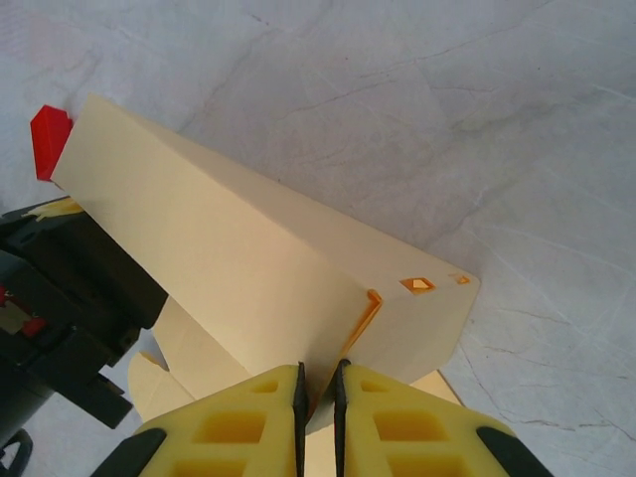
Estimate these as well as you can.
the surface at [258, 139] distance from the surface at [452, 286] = 15.5 cm.
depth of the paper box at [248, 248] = 10.7 cm.
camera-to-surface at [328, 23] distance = 21.5 cm.
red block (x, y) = [48, 129]
